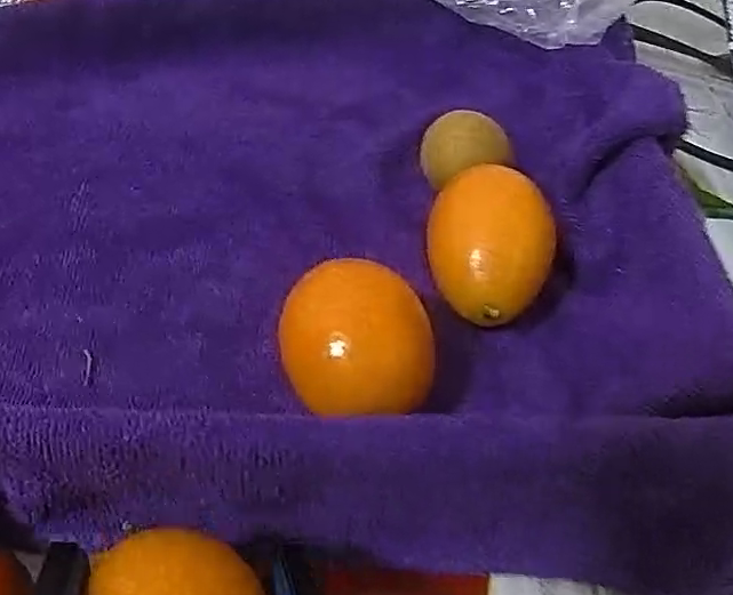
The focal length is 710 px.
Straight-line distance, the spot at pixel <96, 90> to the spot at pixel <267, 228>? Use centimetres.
11.5 centimetres
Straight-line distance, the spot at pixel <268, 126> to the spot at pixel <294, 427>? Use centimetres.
14.5 centimetres
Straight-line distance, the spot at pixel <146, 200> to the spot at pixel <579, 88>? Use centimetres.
13.9 centimetres
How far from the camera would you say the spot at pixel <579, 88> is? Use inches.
8.3 inches
